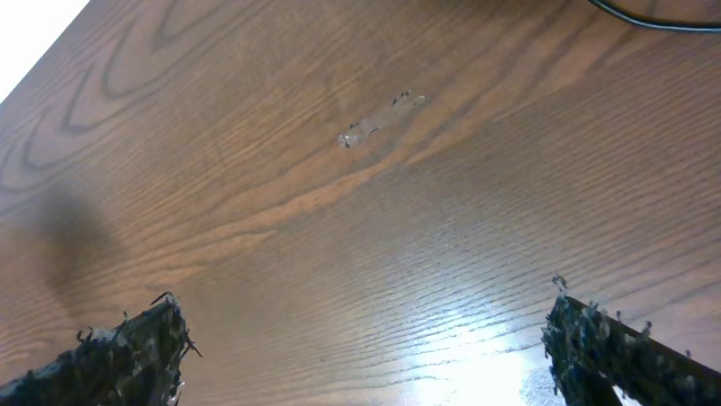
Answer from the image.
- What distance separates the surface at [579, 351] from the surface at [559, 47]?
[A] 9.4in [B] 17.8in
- A
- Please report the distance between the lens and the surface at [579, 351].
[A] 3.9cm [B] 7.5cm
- B
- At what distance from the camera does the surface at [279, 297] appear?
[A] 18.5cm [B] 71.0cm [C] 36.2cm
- C
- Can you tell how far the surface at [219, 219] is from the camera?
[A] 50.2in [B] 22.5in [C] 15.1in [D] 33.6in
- C
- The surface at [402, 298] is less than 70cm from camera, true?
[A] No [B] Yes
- B
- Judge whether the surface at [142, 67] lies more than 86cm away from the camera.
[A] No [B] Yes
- A
